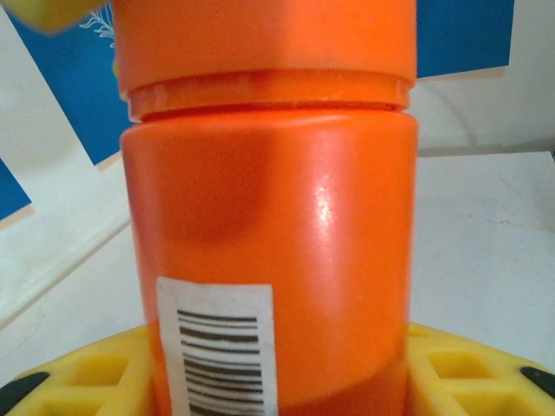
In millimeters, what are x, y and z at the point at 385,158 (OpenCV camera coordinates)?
(17, -8, 53)

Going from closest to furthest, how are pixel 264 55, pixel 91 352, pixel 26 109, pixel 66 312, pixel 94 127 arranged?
1. pixel 264 55
2. pixel 91 352
3. pixel 66 312
4. pixel 26 109
5. pixel 94 127

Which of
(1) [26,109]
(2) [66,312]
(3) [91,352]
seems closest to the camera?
(3) [91,352]

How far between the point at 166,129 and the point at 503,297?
1.245ft

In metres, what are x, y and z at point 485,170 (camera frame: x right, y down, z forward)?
(0.322, -0.058, 0.525)

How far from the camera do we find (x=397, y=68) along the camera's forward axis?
5.4 centimetres

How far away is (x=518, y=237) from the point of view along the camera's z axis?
1.282 ft

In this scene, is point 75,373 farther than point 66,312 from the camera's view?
No

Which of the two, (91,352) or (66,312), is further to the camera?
(66,312)

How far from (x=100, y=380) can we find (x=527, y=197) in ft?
1.734

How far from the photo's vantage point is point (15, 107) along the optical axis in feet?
1.695

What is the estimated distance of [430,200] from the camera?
49.5 centimetres

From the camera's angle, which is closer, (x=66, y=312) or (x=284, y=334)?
(x=284, y=334)

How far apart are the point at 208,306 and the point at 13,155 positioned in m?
0.615

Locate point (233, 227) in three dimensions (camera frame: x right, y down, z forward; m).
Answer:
(-0.006, 0.003, 0.050)

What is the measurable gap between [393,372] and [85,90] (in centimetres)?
71.2

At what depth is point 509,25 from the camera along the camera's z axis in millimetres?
507

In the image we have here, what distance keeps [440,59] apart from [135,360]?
646 mm

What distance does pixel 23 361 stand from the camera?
1.374 ft

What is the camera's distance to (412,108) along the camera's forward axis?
62.6 cm

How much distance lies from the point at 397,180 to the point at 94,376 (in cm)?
6.9

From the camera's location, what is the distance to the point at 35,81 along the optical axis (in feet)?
1.779

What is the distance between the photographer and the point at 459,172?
0.539 metres
